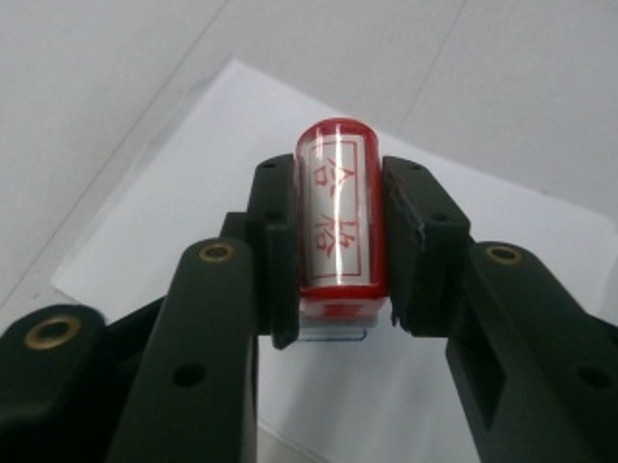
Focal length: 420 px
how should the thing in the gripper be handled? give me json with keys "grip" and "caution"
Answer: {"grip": "hold it by its sides with gentle, even pressure", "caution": "don't squeeze too hard or let the smooth surface slip"}
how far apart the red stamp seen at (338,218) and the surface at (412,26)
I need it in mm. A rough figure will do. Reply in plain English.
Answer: Straight-line distance, the red stamp seen at (338,218) to the surface at (412,26): 114mm.
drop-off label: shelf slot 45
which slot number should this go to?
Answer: it should go to shelf slot 45.
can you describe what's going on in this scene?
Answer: a dark gripper with two jaws is holding a small shiny red cylinder that has a white label with red chinese characters on it. below it there's a sheet of white paper lying on a pale grey surface with thin lines running across it.
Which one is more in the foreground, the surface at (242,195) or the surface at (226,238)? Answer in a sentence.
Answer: Looking at the surface at (242,195) and the surface at (226,238), the camera sits closer to the surface at (226,238).
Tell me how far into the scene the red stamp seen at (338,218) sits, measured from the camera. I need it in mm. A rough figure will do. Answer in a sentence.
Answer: The red stamp seen at (338,218) lies at roughly 103mm from the camera.
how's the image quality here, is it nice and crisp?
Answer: not really, it's a bit soft and grainy with fairly dim, greyish light.
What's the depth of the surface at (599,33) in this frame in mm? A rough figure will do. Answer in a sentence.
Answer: Looking through the camera, the surface at (599,33) is about 172mm away.
